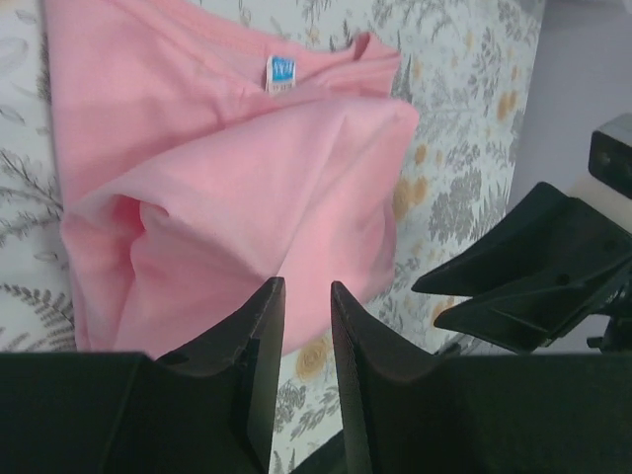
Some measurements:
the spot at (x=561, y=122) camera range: 0.623 metres
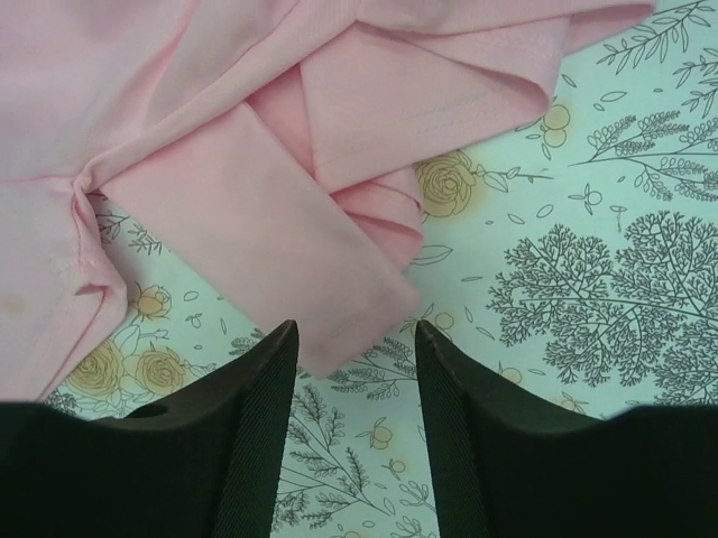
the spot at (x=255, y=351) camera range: 0.114 metres
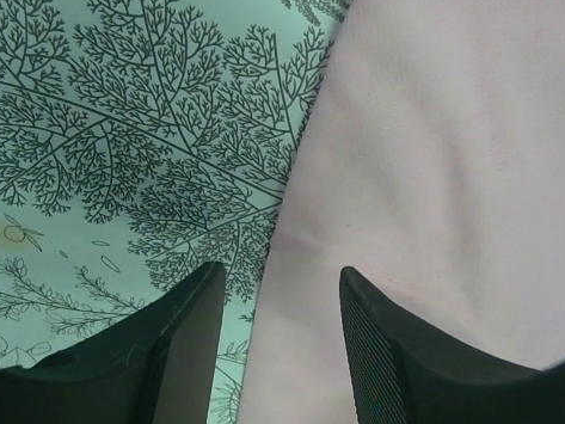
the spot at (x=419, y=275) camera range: 0.184 metres
